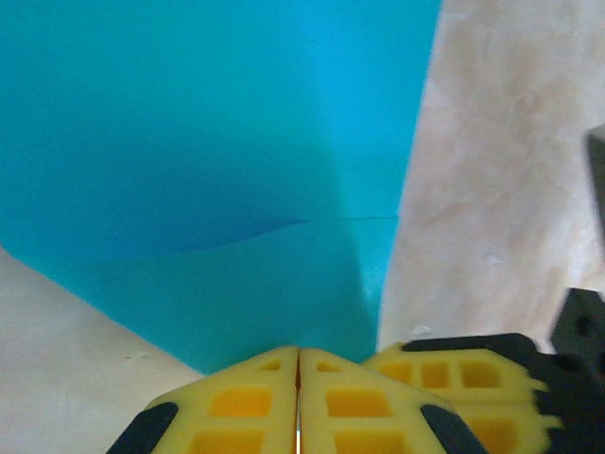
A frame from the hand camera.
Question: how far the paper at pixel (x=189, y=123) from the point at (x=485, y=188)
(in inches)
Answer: 4.9 in.

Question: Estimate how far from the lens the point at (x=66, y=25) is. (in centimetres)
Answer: 6.2 cm.

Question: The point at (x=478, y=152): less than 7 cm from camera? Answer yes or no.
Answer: No.

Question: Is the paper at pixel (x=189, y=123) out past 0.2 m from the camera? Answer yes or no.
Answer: No.

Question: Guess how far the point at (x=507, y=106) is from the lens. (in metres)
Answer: 0.148 m.

